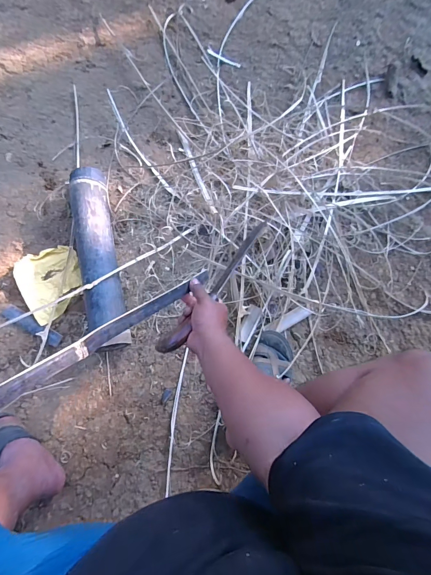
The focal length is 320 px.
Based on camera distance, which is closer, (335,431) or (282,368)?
(335,431)

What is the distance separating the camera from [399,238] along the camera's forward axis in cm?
92.0

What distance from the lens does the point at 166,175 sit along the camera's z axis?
940mm

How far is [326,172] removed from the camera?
92.4cm

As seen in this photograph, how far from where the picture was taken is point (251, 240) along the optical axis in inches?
28.44

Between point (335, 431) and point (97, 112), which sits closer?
point (335, 431)

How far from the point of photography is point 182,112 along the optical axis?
3.386 feet

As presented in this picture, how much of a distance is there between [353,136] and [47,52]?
3.490ft

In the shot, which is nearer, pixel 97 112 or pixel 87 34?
pixel 97 112

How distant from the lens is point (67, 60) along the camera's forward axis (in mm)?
1090

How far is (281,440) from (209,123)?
3.132 ft

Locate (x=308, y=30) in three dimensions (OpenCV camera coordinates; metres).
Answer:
(0.350, -0.965, 1.199)

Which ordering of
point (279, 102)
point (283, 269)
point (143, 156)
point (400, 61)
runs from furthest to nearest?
1. point (400, 61)
2. point (279, 102)
3. point (143, 156)
4. point (283, 269)

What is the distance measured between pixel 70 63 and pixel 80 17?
0.755 feet

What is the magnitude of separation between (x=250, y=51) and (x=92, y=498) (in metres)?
1.435

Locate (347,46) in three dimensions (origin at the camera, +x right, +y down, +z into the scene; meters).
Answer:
(0.485, -0.888, 1.175)

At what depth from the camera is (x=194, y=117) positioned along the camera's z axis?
3.360 feet

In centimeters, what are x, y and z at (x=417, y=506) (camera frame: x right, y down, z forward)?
(13.8, 14.9, 21.8)

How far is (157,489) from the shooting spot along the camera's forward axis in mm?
706

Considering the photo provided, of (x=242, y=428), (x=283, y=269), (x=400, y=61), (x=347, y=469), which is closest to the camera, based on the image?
(x=347, y=469)

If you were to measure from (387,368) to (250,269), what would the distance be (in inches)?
18.71

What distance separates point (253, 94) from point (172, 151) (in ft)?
1.152

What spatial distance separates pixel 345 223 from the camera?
0.917 metres
